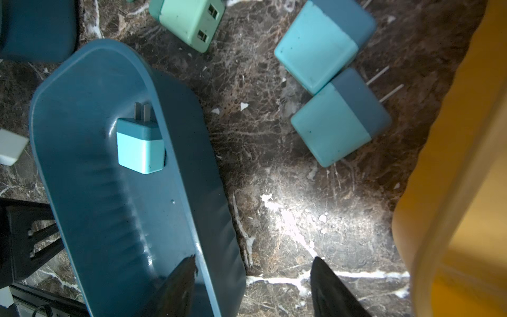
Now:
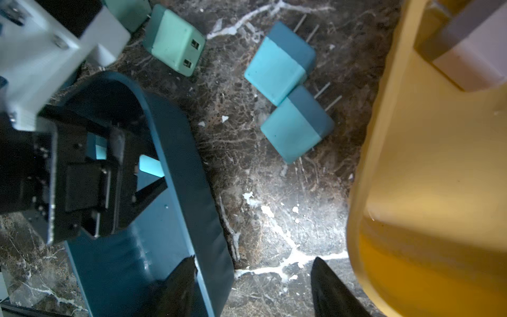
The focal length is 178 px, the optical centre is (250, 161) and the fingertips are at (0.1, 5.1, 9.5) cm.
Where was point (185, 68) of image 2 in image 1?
[199, 42]
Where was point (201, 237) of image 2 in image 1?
[213, 239]
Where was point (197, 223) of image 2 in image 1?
[208, 224]
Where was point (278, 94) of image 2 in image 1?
[319, 78]
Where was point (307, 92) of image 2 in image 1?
[358, 77]
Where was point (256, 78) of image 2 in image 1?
[290, 57]
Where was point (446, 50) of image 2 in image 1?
out of view
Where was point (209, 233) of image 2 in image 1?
[223, 236]
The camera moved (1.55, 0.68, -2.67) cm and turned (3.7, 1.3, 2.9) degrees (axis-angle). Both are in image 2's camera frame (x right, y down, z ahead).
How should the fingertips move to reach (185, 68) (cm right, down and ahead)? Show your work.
In image 1: (199, 42)
Lens distortion: small
Corrected for the turn = (199, 42) rotated by (-3.7, -1.3, -2.9) degrees = (191, 60)
Shift in y = 60 - 68 = -8 px, too small to triangulate
Depth by eye ≈ 17.8 cm
Right of the camera ≈ -6.6 cm
Down from the camera ≈ -8.7 cm
Offset = (right, down, depth) - fingertips = (-6.6, -8.7, 17.8) - (0.1, 5.1, 9.5) = (-6.7, -13.8, 8.3) cm
Between the fingers? no
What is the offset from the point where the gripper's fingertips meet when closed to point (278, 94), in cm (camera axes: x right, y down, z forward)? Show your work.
In image 1: (319, 78)
Lens distortion: small
Corrected for the turn = (319, 78) rotated by (-3.7, -1.3, -2.9) degrees = (309, 89)
Shift in x = 309 - 278 = 31 px
Pixels from centre = 309 - 250 = 59 px
Depth = (focal length × move right - pixels from centre × move ahead) / shift = (178 × 1.55 - 59 × (-2.67)) / 31 = (275.9 - (-157.53)) / 31 = 433.43 / 31 = 14.0 cm
Right of the camera ≈ 2.2 cm
Down from the camera ≈ -4.9 cm
Offset = (right, down, depth) - fingertips = (2.2, -4.9, 14.0) - (0.1, 5.1, 9.5) = (2.1, -10.0, 4.5) cm
Between the fingers? no
